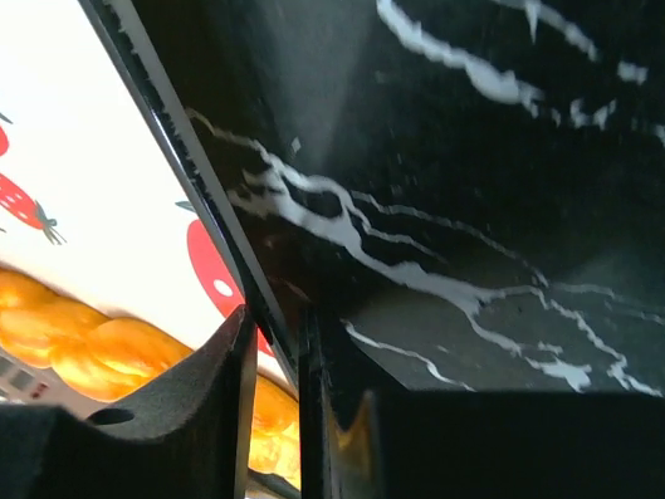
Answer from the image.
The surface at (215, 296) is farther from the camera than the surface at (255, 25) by 3 inches.
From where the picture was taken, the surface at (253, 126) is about 4 inches away.
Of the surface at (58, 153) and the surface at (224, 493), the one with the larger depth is the surface at (58, 153).
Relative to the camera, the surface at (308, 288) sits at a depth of 6 inches.
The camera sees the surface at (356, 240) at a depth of 5 inches.
